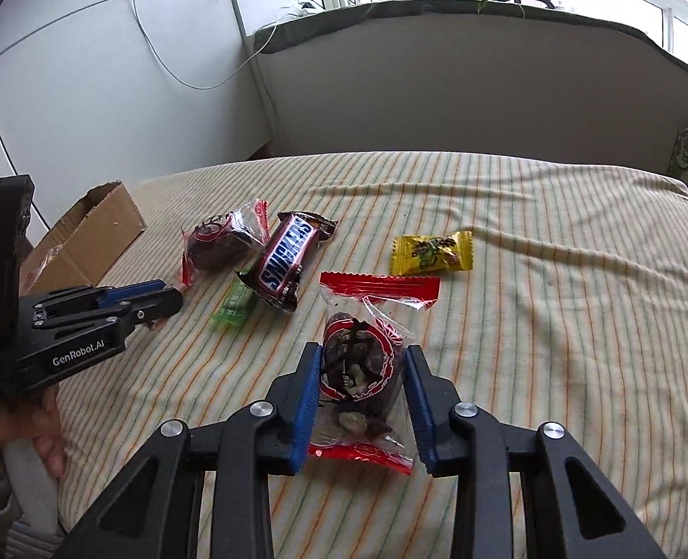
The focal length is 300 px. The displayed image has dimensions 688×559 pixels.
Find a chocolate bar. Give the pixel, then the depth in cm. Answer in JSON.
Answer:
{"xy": [287, 256], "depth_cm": 17.2}

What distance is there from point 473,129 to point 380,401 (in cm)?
64.9

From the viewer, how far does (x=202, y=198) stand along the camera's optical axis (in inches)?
11.68

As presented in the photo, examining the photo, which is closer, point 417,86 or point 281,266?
point 281,266

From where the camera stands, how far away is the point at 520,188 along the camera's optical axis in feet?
0.66

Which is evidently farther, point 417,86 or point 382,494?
point 417,86

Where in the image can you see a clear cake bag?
[362, 373]

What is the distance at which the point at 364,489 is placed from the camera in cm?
9.7

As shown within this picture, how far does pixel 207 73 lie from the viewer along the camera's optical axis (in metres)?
0.50

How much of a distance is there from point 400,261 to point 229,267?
4.76 inches

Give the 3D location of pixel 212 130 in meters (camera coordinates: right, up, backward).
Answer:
(-0.304, 0.337, -0.578)

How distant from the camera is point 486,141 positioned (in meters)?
0.57

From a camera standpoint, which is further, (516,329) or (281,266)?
(281,266)

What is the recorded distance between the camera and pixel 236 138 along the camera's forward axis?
65.1cm

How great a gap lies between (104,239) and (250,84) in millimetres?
610

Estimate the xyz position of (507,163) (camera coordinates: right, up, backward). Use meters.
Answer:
(0.147, 0.106, -0.228)

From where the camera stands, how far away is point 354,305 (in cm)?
12.2

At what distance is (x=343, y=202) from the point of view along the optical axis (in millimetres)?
229

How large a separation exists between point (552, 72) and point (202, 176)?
666 mm
